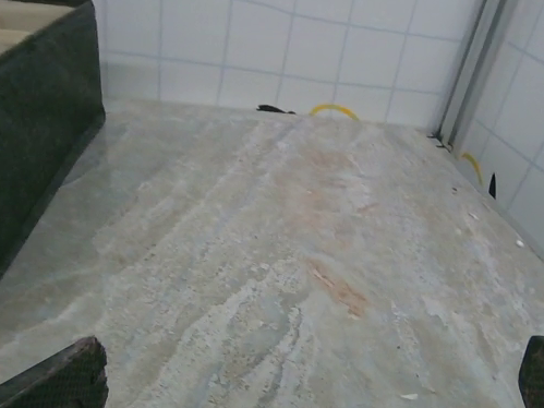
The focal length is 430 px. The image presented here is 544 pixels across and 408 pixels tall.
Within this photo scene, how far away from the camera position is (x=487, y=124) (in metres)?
0.521

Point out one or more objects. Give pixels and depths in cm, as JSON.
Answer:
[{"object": "box", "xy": [16, 129], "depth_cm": 25.7}]

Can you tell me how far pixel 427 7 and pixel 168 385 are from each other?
0.501 m

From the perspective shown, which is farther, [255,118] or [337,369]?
[255,118]

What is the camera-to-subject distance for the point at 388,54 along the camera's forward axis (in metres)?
0.531

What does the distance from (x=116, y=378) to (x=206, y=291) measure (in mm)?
70

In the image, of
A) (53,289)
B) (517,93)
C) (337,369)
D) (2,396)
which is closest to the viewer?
(2,396)

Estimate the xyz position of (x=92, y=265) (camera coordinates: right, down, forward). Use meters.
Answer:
(-0.107, 0.037, 0.262)

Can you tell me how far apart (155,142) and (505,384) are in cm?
33.9

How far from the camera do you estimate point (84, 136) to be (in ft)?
1.264

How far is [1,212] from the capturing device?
0.247 meters

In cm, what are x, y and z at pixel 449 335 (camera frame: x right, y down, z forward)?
(10.7, 7.9, 24.9)

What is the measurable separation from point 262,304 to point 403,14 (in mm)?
419

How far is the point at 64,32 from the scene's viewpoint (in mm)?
322

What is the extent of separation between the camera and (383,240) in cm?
32.3

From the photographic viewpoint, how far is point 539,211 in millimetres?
431

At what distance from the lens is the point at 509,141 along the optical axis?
48.0 cm

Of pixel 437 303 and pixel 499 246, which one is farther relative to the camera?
pixel 499 246
